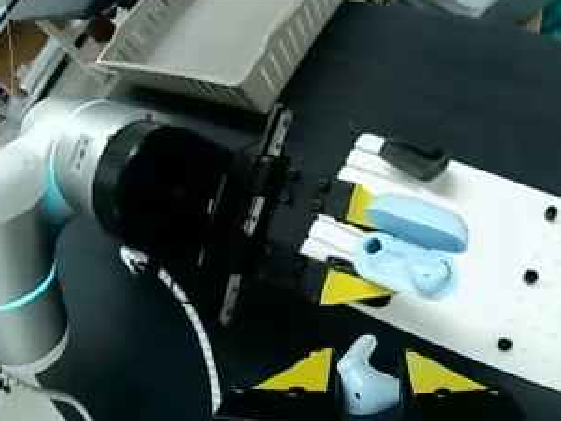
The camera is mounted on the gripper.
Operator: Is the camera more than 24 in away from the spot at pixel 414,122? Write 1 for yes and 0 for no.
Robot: 0
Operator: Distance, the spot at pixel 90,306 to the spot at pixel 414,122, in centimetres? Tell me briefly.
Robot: distance from the spot at pixel 90,306 to the spot at pixel 414,122 is roughly 46.9 cm
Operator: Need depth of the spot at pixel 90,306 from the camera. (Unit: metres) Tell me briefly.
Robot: The spot at pixel 90,306 lies at roughly 0.484 m from the camera.
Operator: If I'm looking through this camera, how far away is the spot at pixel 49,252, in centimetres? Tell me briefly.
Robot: The spot at pixel 49,252 is at a depth of 29.9 cm.
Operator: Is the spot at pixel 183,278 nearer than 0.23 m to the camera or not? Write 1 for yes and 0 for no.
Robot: 0
